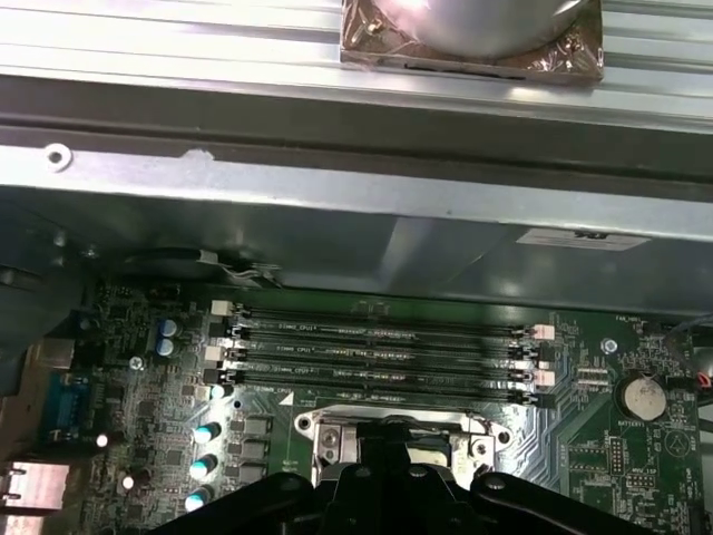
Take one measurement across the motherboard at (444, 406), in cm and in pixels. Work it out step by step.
Physical size ≈ 29.8 cm
Edge pixels: (81, 407), (696, 406)
Size in pixels = √((696 - 81)² + (407 - 406)²) = 615 px
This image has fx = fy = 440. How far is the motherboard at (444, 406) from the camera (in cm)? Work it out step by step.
Distance = focal length × physical size / size in pixels = 440 × 29.8 / 615 = 21.3 cm
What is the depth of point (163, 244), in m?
0.162
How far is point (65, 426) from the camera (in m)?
0.200
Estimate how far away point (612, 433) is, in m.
0.212
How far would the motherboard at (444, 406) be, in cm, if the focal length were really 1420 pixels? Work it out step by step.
Distance = focal length × physical size / size in pixels = 1420 × 29.8 / 615 = 68.8 cm
